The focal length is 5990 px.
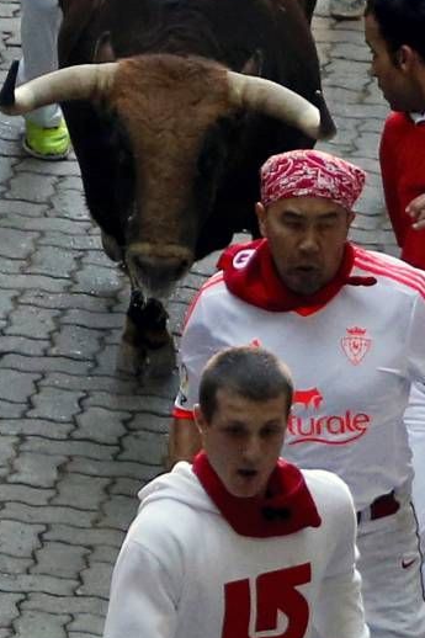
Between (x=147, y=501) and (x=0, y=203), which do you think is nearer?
(x=147, y=501)

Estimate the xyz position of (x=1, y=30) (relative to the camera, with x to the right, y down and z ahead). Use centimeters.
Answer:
(-90, -123, 2546)

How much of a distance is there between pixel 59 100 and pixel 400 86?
10.6ft

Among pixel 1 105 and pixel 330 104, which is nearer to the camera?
pixel 1 105

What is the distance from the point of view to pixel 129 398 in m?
21.1

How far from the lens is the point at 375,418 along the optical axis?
50.3ft

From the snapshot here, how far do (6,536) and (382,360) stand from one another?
4282 mm

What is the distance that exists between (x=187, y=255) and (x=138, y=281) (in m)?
0.18

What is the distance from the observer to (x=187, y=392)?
1545 cm

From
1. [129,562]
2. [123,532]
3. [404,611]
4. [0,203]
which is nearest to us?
[129,562]

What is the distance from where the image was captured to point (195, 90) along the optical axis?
1996 centimetres

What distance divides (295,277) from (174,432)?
2.31ft

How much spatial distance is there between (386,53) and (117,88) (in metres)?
3.14

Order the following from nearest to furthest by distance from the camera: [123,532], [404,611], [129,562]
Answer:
[129,562], [404,611], [123,532]

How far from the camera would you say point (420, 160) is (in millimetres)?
17173

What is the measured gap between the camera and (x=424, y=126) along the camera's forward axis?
17.1 m

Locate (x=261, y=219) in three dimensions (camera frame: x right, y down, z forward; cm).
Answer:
(13, -25, 1535)

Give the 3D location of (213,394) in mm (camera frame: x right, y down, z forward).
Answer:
(3, 168, 13304)

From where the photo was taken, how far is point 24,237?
74.9ft

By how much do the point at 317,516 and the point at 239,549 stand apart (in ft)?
0.84

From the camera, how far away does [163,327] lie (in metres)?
21.2

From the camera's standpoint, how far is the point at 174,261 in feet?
63.8

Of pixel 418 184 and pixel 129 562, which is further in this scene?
pixel 418 184
